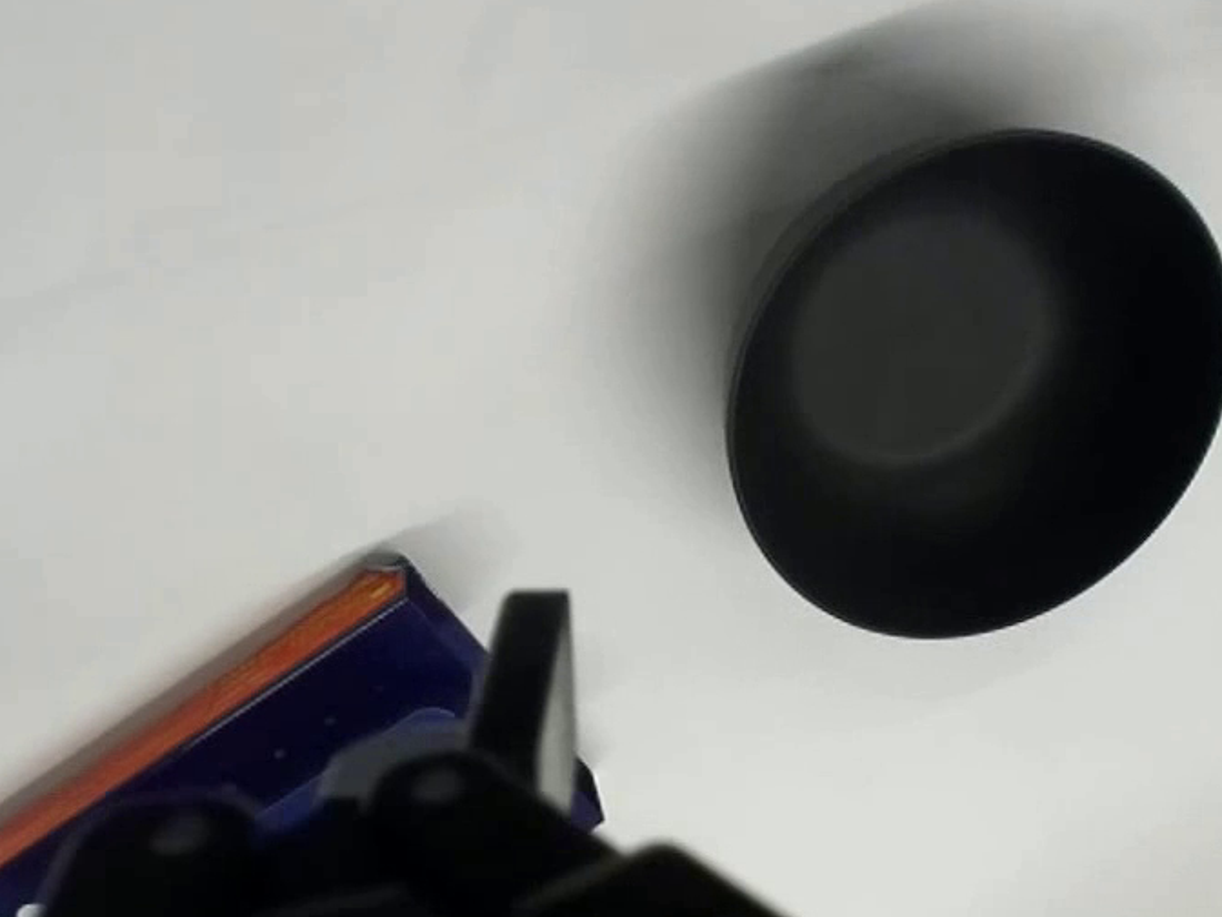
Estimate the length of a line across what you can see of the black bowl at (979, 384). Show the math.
Actual size ≈ 15.8 cm
Edges: (912, 153), (1048, 611)
Size in the image = sqrt((1048 - 912)^2 + (611 - 153)^2) = 478 px
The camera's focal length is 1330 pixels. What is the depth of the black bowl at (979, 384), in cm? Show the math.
Distance = focal length * actual size / size in the image = 1330 * 15.8 / 478 = 44.0 cm
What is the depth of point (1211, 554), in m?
0.517
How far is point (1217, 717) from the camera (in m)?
0.556
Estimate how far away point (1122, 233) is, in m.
0.405
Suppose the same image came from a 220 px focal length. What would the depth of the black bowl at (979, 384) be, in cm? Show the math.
Distance = focal length * actual size / size in the image = 220 * 15.8 / 478 = 7.3 cm
